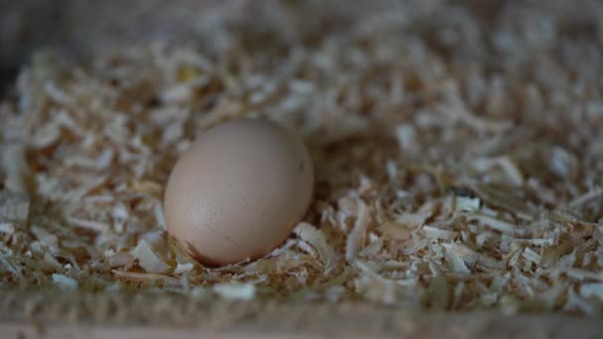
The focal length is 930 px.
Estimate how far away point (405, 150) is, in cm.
36.7
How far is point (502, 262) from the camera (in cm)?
28.9
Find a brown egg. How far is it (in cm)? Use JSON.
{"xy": [239, 190], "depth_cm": 29.5}
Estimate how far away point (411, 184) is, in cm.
34.5
